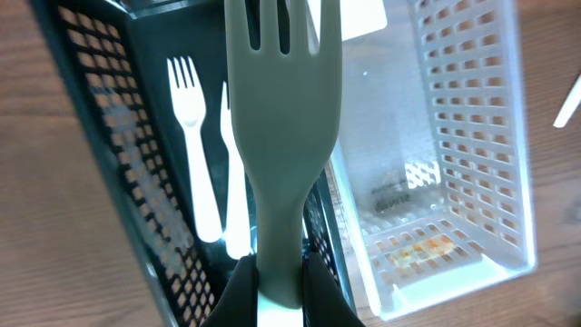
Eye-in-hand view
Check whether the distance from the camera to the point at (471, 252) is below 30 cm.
yep
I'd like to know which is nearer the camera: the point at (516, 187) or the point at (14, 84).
Looks like the point at (516, 187).
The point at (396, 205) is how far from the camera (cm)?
28.9 cm, roughly.
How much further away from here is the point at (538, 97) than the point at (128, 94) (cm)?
The point at (538, 97) is 7.6 cm farther back.
